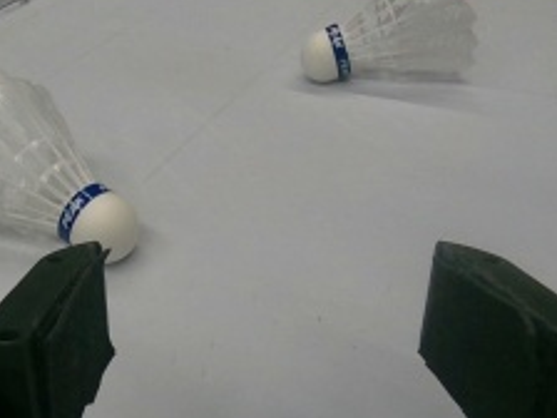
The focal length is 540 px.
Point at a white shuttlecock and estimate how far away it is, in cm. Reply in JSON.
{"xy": [409, 36], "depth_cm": 25.9}
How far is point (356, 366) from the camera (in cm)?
16.1
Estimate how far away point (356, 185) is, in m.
0.22
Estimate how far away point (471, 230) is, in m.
0.20
